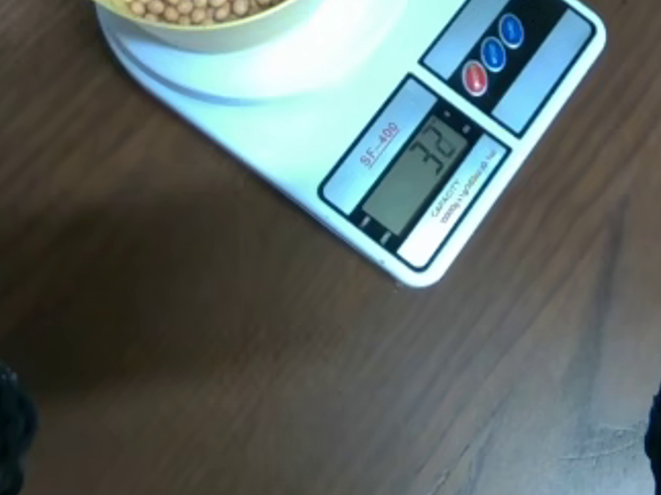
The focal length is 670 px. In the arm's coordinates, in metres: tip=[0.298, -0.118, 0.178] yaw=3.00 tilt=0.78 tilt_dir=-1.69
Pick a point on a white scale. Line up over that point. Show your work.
White scale: at (385, 111)
Spot straight below the gripper: (352, 396)
Offset right in the picture ≈ 0.014 m
Offset up in the picture ≈ 0.115 m
Picture right, in the arm's axes = (cos(yaw), sin(yaw)) = (cos(3.00), sin(3.00)) = (-0.990, 0.141)
Picture up, in the arm's axes = (-sin(yaw), cos(yaw)) = (-0.141, -0.990)
Move = offset right · picture right + offset up · picture up = 0.014 · (-0.990, 0.141) + 0.115 · (-0.141, -0.990) = (-0.030, -0.112) m
Goal = tip + move = (0.298, -0.118) + (-0.030, -0.112) = (0.268, -0.230) m
Distance to move = √((-0.030)² + (-0.112)²) = 0.116 m
Lined up before the move (within 0.02 m)? 0.116 ≥ 0.02, so no
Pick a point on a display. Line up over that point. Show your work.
Display: at (434, 150)
Spot straight below the gripper: (352, 396)
Offset right in the picture ≈ 0.034 m
Offset up in the picture ≈ 0.100 m
Picture right, in the arm's axes = (cos(yaw), sin(yaw)) = (cos(3.00), sin(3.00)) = (-0.990, 0.141)
Picture up, in the arm's axes = (-sin(yaw), cos(yaw)) = (-0.141, -0.990)
Move = offset right · picture right + offset up · picture up = 0.034 · (-0.990, 0.141) + 0.100 · (-0.141, -0.990) = (-0.048, -0.094) m
Goal = tip + move = (0.298, -0.118) + (-0.048, -0.094) = (0.250, -0.212) m
Distance to move = √((-0.048)² + (-0.094)²) = 0.106 m
Lined up before the move (within 0.02 m)? 0.106 ≥ 0.02, so no
